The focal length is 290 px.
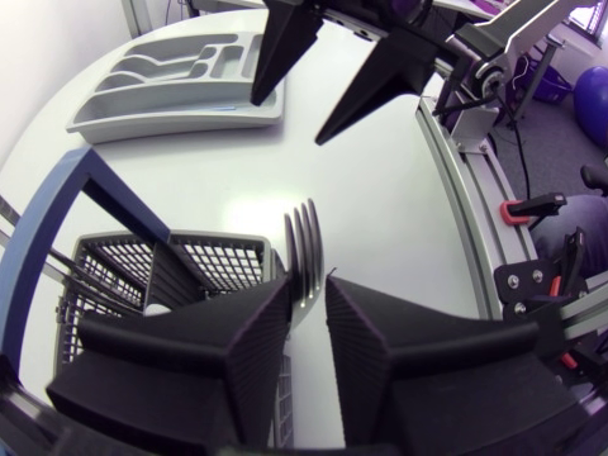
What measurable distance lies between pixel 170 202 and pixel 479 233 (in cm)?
35.6

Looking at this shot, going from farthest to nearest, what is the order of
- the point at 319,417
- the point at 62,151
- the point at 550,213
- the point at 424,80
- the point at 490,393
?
1. the point at 62,151
2. the point at 550,213
3. the point at 319,417
4. the point at 424,80
5. the point at 490,393

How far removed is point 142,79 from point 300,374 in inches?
20.81

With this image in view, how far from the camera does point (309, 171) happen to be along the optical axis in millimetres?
345

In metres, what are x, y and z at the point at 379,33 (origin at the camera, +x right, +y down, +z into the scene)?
(0.048, -0.123, 0.148)

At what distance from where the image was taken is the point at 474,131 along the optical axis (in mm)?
309

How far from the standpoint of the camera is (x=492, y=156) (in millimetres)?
315

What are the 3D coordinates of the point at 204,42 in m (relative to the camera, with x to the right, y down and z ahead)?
(-0.207, -0.376, 0.473)

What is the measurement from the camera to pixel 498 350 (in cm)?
3.8

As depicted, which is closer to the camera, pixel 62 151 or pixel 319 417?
pixel 319 417

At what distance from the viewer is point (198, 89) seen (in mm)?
382

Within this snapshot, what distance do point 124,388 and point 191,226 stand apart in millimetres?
292

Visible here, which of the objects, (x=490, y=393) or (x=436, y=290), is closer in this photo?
(x=490, y=393)

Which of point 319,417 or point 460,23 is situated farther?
point 460,23

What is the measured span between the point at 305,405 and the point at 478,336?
233mm

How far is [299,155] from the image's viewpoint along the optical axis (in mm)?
359

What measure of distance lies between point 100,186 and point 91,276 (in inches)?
4.46

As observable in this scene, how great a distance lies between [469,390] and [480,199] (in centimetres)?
31.3

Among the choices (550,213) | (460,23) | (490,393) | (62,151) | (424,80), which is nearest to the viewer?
(490,393)

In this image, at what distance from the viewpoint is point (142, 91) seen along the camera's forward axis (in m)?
0.373

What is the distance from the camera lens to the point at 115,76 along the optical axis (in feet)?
1.295

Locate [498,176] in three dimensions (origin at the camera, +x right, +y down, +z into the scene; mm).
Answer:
(247, -61, 301)

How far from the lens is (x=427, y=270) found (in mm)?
285
